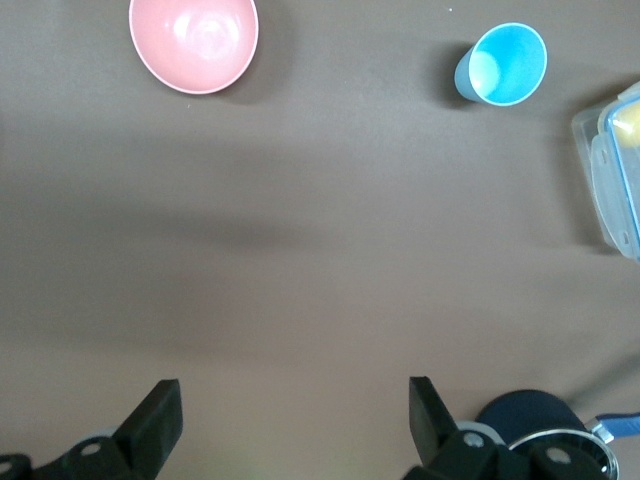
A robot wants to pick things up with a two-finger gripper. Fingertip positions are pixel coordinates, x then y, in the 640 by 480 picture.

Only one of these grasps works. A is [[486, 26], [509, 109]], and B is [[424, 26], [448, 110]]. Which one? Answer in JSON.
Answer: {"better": "A", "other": "misses"}

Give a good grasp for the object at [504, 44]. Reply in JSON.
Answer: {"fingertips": [[488, 24], [507, 111]]}

